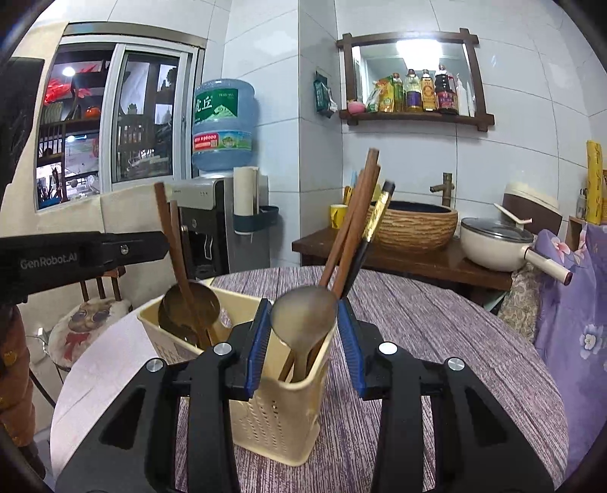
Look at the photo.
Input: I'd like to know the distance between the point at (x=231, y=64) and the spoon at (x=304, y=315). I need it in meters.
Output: 1.302 meters
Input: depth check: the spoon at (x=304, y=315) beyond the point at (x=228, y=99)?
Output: Nope
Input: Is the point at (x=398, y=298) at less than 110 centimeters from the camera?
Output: Yep
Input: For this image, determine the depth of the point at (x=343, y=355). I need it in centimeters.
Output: 31.1 centimeters
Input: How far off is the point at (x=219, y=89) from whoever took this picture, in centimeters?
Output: 69.3 centimeters
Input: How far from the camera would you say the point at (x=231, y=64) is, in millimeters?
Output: 898 millimeters
